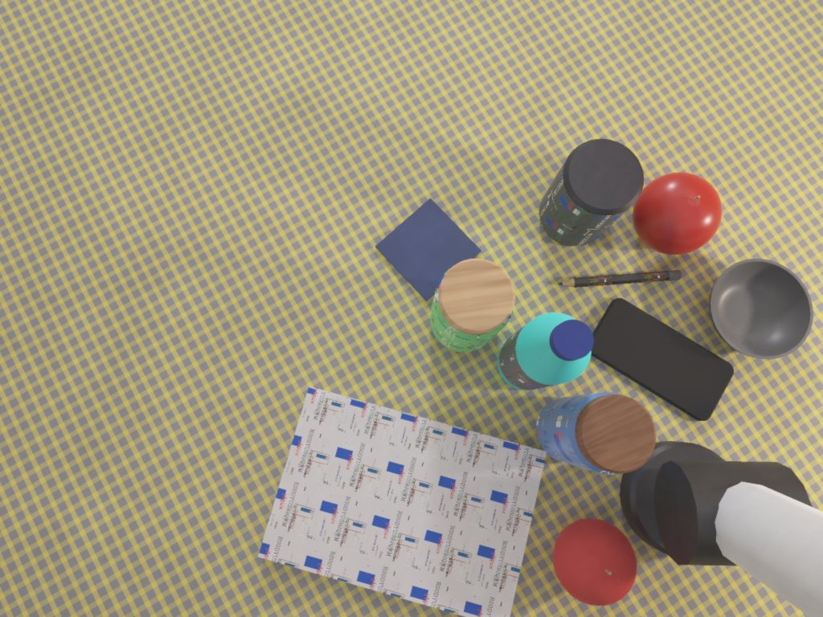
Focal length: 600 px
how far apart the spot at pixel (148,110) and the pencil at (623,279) It's about 55 cm.
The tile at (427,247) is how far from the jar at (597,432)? My estimate is 27 cm.
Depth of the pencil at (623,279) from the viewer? Its depth is about 63 cm.
